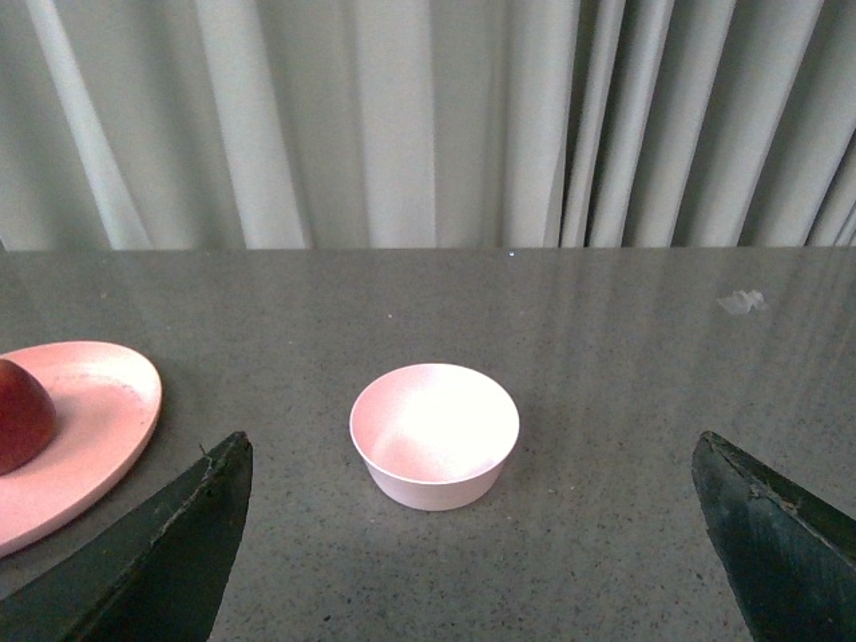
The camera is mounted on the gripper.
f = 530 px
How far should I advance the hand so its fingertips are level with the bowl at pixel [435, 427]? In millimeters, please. 264 mm
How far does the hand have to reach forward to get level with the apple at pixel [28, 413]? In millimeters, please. 233 mm
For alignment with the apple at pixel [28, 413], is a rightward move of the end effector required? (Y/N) N
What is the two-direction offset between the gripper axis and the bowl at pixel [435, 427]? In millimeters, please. 3 mm left, 222 mm down
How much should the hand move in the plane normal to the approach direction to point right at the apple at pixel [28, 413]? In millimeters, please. 308 mm left, 184 mm down
